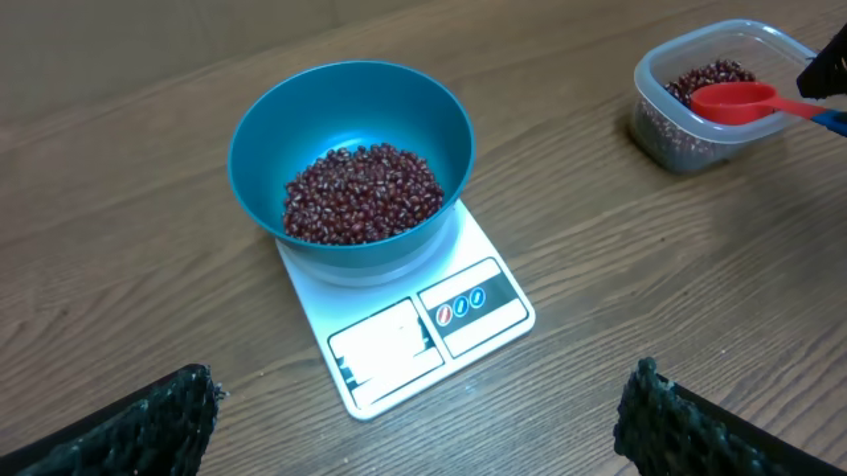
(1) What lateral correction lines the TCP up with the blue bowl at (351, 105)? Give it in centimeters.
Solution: Left: 6.2 centimeters.
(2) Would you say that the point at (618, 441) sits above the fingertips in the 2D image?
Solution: No.
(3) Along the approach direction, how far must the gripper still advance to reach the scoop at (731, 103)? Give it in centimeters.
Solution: 34.0 centimeters.
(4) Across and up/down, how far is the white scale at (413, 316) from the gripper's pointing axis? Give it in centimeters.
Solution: Left: 0.8 centimeters, down: 11.8 centimeters.
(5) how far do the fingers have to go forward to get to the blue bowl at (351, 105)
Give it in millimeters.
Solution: 299 millimeters.
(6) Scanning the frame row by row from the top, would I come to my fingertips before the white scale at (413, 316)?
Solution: No.
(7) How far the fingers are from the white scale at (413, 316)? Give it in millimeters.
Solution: 223 millimeters.
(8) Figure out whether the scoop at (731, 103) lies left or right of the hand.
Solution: Right.
